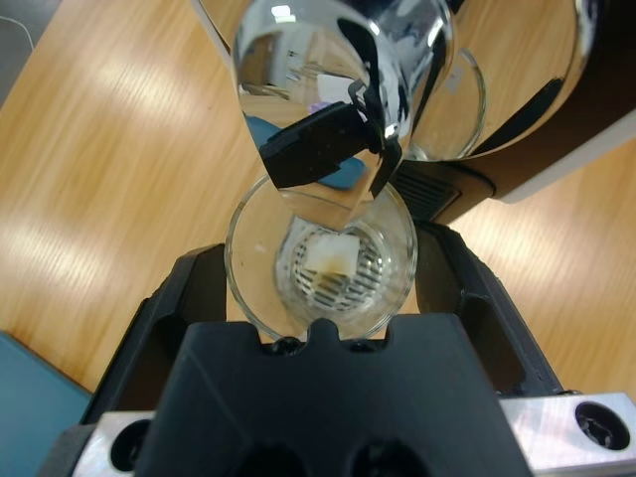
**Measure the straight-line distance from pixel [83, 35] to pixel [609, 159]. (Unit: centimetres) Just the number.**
44

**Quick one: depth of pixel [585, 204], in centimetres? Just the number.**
19

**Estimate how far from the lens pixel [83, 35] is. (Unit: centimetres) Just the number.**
26

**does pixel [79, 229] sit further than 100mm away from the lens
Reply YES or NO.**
YES

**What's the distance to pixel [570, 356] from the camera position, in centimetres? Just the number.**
19

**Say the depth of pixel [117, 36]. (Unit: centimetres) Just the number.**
26

